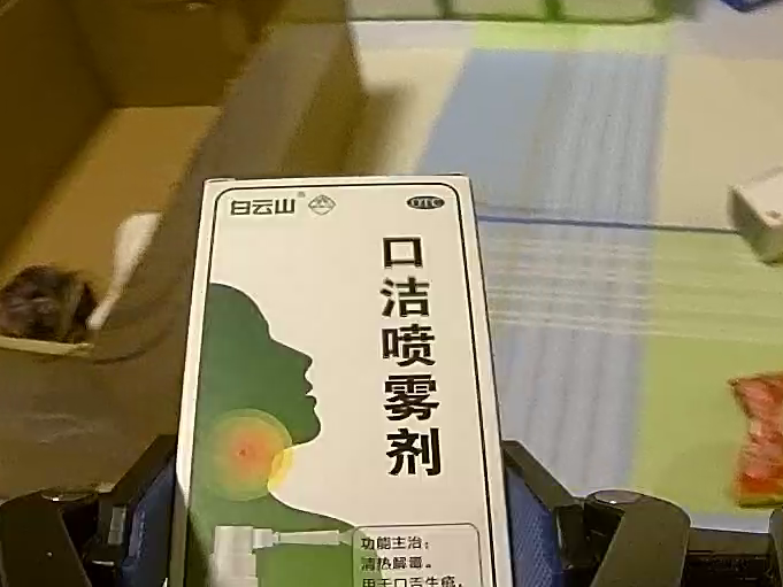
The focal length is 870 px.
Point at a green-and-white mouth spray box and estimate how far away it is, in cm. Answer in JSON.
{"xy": [343, 558], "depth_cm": 11.8}
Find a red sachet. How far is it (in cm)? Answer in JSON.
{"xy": [777, 460], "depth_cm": 32.5}
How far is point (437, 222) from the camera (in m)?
0.15
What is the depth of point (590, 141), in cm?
51.8
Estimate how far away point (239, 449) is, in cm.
12.9
